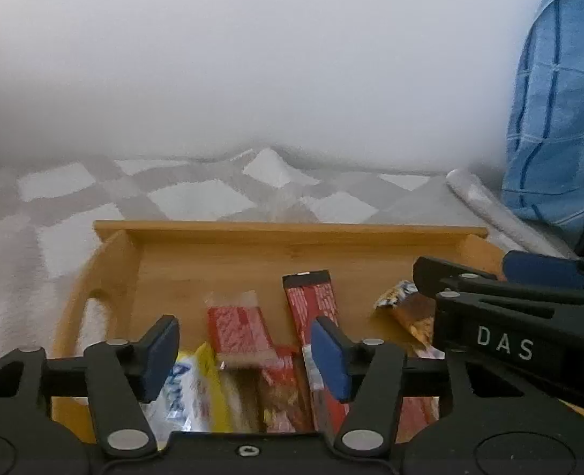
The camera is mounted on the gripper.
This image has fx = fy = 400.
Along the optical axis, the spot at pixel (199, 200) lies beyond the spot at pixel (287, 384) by 18 centimetres.
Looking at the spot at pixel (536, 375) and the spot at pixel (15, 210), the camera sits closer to the spot at pixel (536, 375).
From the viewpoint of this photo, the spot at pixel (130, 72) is 42 centimetres away.
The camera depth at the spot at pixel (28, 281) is 27 centimetres.
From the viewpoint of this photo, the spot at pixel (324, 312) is 27 centimetres away.
